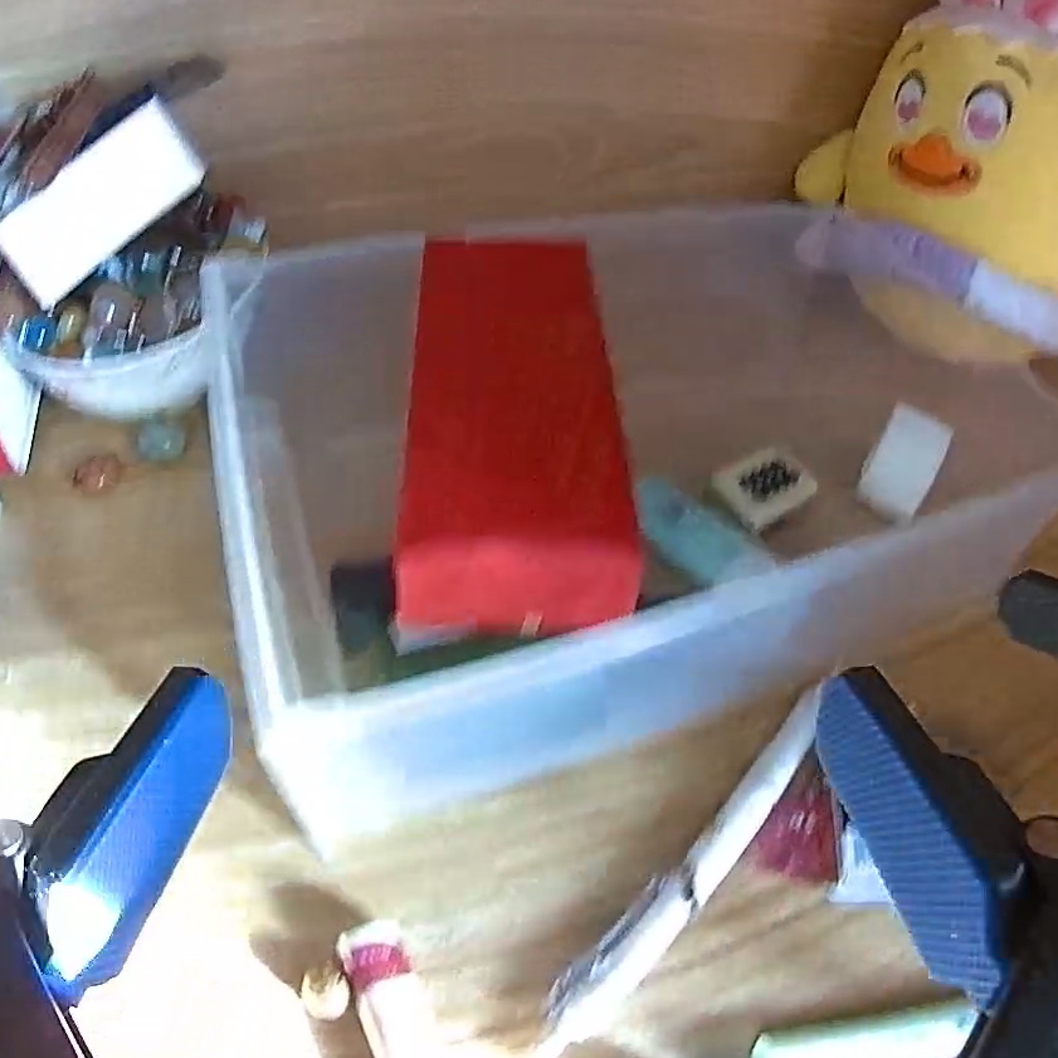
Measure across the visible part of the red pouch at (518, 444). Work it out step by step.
Physical size ≈ 5.3 cm
Edges: (405, 444), (627, 444)
Size in pixels = 627 − 405 = 222 px
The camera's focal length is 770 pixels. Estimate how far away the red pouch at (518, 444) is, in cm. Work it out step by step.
Depth = focal length × physical size ÷ size in pixels = 770 × 5.3 ÷ 222 = 18.4 cm
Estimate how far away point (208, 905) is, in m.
0.161
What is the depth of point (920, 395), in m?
0.281
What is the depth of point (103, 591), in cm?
22.4
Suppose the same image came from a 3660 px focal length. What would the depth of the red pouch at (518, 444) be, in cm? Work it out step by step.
Depth = focal length × physical size ÷ size in pixels = 3660 × 5.3 ÷ 222 = 87.4 cm
